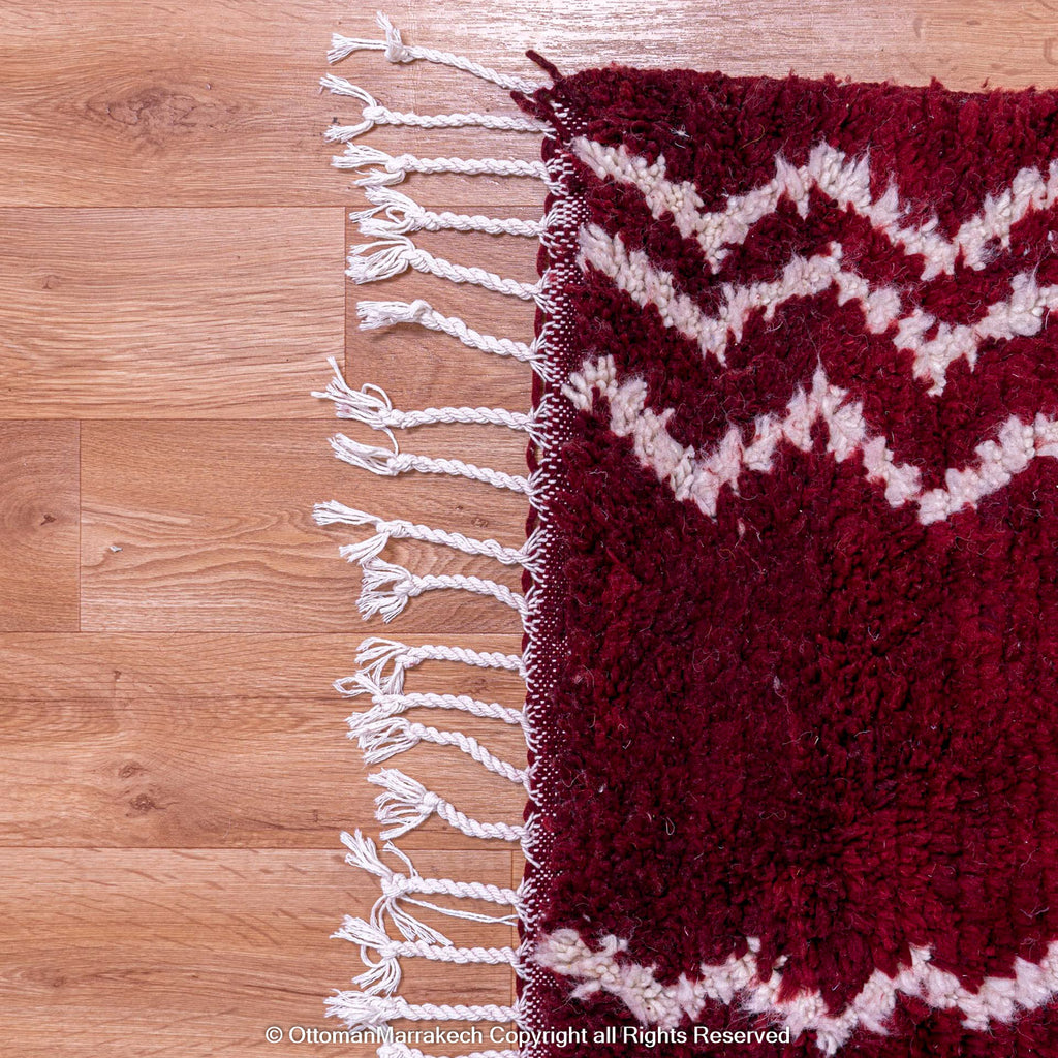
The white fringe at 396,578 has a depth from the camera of 0.436 m.
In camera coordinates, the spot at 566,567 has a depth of 0.416 m.
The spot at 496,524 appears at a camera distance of 0.440 m.
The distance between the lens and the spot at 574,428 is 0.422 m.
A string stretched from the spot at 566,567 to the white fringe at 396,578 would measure 0.081 m.
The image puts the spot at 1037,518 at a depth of 0.416 m.
